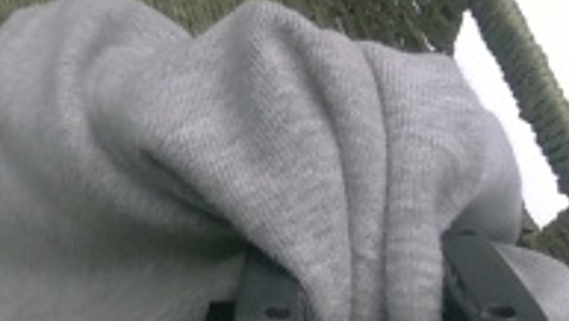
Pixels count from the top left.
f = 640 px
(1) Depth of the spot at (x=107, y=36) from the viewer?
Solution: ~11.7 centimeters
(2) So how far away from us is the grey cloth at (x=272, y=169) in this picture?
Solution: ~9.0 centimeters
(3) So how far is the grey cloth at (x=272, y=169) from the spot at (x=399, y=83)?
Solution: ~2.4 centimeters
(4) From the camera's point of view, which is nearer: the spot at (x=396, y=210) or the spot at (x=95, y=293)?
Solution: the spot at (x=396, y=210)
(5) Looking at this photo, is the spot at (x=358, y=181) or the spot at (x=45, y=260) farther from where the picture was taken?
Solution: the spot at (x=45, y=260)
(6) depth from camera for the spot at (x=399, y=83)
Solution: ~9.8 centimeters
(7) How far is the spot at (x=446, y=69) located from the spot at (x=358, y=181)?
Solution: ~3.4 centimeters
